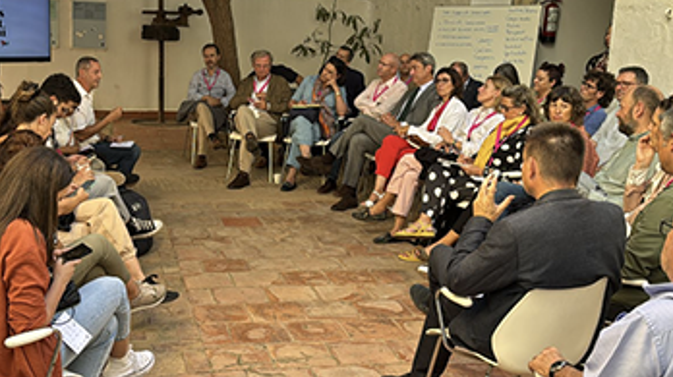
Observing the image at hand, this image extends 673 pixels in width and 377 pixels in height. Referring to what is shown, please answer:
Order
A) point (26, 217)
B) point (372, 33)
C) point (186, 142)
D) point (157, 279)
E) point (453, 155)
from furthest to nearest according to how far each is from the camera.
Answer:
1. point (372, 33)
2. point (186, 142)
3. point (453, 155)
4. point (157, 279)
5. point (26, 217)

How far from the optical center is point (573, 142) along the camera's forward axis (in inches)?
109

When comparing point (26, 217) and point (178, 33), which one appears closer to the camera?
point (26, 217)

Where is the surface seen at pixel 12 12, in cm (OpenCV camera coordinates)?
(-406, -221, 939)

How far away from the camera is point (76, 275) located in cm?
322

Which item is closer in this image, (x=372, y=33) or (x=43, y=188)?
(x=43, y=188)

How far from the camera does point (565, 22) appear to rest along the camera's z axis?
8863 millimetres

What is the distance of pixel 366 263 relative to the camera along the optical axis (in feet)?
16.9

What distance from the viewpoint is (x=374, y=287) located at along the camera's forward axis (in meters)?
4.71

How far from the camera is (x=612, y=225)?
280cm

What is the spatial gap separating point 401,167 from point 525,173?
10.0 ft

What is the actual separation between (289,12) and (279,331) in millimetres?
7926

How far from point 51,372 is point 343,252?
3081 mm

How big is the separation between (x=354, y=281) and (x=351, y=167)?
199cm

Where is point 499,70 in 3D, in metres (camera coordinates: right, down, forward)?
(1.38, -1.01, 6.81)

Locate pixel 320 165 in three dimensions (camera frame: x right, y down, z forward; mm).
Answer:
(-158, -217, 7265)

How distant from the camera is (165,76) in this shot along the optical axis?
35.1ft

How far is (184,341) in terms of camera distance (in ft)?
12.2

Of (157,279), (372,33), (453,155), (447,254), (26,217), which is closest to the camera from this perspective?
(26,217)

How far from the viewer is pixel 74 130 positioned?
575cm

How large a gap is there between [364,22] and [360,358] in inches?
325

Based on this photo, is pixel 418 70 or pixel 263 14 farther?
pixel 263 14

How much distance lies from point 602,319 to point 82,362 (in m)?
1.89
